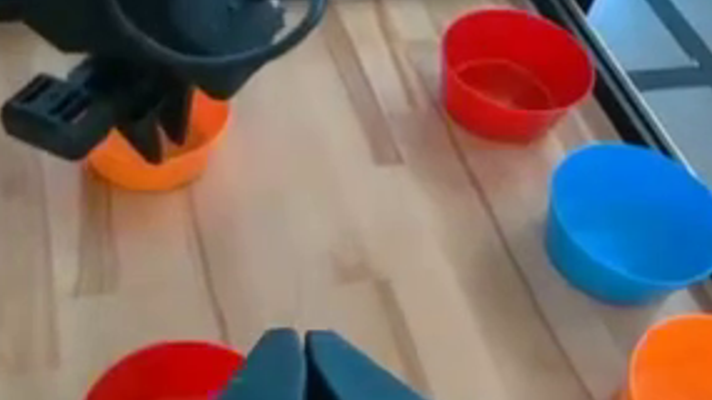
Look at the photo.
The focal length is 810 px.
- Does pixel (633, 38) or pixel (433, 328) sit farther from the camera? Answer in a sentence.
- The farther one is pixel (633, 38).
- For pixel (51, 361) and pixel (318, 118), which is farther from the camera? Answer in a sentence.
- Pixel (318, 118), it's more distant.
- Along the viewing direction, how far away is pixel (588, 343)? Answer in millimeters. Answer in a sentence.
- Its depth is about 554 millimeters.
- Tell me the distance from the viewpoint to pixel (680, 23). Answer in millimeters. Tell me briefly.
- 2395 millimeters from the camera.
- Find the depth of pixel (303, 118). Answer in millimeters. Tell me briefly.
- About 641 millimeters.
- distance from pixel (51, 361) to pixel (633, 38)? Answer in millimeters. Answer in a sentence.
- My estimate is 2126 millimeters.
